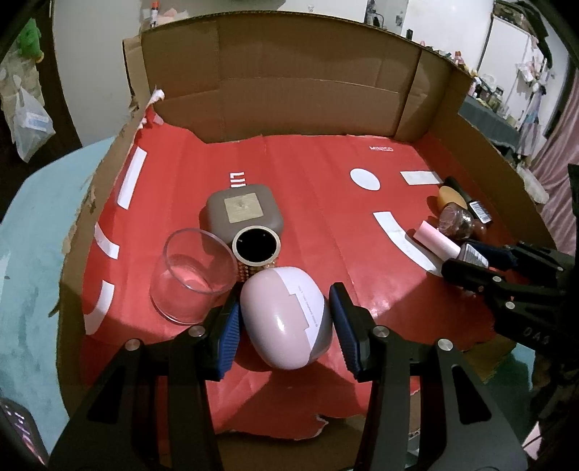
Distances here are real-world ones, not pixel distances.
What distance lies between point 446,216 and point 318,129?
164 mm

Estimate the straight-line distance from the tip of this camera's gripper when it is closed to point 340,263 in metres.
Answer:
0.04

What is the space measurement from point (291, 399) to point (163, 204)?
0.15 meters

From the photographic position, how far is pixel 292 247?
15.0 cm

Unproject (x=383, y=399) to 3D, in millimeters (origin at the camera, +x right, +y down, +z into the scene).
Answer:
(26, 46, 45)

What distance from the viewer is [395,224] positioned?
172 mm

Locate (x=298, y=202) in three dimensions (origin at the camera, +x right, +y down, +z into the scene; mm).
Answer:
(9, -23, 175)

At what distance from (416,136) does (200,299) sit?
322 mm

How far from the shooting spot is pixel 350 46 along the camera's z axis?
0.508 ft

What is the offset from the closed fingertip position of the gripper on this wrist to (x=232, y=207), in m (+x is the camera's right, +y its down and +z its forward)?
(-0.036, -0.051, 0.012)

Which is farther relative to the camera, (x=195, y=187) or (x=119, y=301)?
(x=195, y=187)

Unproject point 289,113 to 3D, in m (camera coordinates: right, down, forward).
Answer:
(0.002, -0.124, 0.211)

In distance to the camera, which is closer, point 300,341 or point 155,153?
point 300,341

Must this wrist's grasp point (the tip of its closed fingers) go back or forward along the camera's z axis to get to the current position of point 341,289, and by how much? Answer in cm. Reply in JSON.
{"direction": "back", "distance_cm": 2.4}

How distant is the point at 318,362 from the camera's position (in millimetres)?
108

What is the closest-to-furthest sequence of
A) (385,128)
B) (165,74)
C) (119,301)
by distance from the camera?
(119,301)
(165,74)
(385,128)

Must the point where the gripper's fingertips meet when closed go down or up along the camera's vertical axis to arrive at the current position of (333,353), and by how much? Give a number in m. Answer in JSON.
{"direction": "down", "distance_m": 0.034}

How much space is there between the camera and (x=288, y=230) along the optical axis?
15.8 centimetres

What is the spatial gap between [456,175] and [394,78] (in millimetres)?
142

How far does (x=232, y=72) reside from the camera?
16.0 centimetres

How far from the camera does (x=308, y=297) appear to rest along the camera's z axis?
0.10 metres

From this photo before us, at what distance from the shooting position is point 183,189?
0.16 metres

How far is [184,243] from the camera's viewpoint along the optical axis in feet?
0.40

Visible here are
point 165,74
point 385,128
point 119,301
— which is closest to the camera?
point 119,301

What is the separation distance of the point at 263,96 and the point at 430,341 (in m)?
0.25

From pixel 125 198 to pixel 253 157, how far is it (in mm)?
125

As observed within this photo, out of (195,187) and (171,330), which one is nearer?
(171,330)
